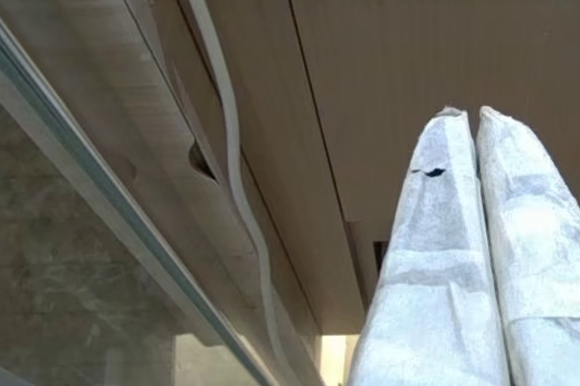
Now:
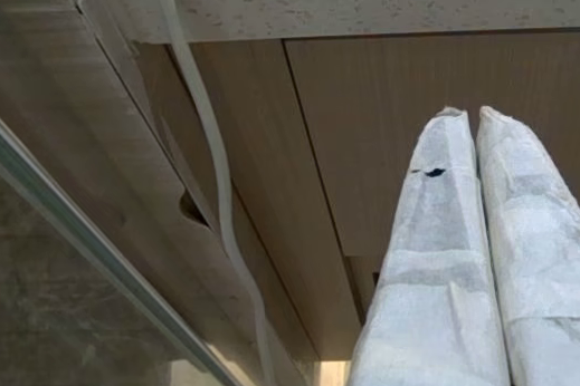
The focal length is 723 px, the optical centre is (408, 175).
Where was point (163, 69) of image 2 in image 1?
[174, 15]
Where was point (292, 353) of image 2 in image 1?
[294, 321]
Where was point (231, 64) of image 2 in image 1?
[239, 19]
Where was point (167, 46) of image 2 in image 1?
out of view
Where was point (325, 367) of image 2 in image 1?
[327, 341]
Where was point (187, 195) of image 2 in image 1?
[196, 147]
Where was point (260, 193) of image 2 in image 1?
[265, 155]
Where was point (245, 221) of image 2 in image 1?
[250, 183]
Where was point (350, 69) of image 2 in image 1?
[352, 25]
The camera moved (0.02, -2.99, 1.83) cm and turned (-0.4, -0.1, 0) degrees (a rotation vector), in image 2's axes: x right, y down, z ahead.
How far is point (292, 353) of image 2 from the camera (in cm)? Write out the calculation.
Match in image 1: (294, 321)
Lens distortion: small
With the camera's turn undone = (294, 321) rotated by (0.4, 0.1, 0) degrees = (295, 316)
Disparity in y = 316 - 353 = -37 px
Pixels from centre = 316 - 175 = 141 px
Depth = (focal length * move down - pixels from centre * move ahead) / disparity = (723 * (-2.99) - 141 * 1.83) / (-37) = (-2161.77 - 258.03) / (-37) = -2419.8 / (-37) = 65.4 cm
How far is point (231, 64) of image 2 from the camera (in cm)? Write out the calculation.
Match in image 1: (239, 19)
Lens distortion: small
With the camera's turn undone = (239, 19) rotated by (0.4, 0.1, 0) degrees = (240, 14)
Disparity in y = 14 - 64 = -50 px
Pixels from centre = 14 - 175 = -161 px
Depth = (focal length * move down - pixels from centre * move ahead) / disparity = (723 * (-2.99) - (-161) * 1.83) / (-50) = (-2161.77 - (-294.63)) / (-50) = -1867.14 / (-50) = 37.3 cm
